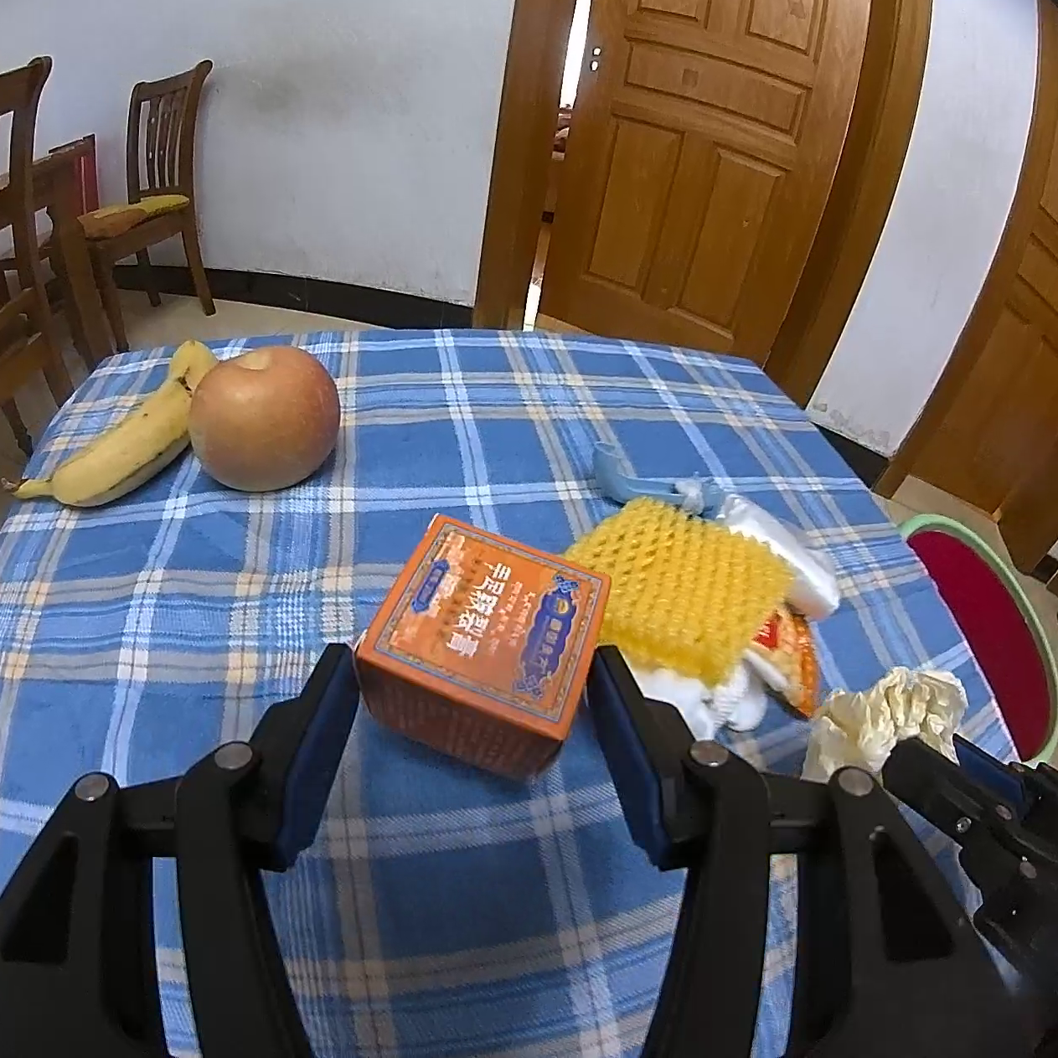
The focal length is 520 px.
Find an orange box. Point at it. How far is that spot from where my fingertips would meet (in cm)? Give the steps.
Where the fingertips would meet: at (477, 657), depth ≈ 13.1 cm
Orange box: at (472, 658), depth ≈ 10.5 cm
Ahead = object depth - fingertip depth = 10.5 - 13.1 = -2.6 cm
Right of the fingertips ≈ -0.1 cm
Down from the fingertips ≈ -0.7 cm
Total distance = √(ahead² + right² + down²) = √((-2.6)² + (-0.1)² + (-0.7)²) = 2.7 cm
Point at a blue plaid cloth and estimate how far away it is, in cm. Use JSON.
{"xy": [458, 908], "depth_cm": 12.6}
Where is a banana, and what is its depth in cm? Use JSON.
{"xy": [151, 436], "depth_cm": 21.5}
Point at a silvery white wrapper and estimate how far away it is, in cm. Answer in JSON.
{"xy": [854, 730], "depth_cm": 11.3}
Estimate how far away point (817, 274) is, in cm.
103.2
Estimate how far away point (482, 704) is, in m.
0.099
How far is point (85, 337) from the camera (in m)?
0.917
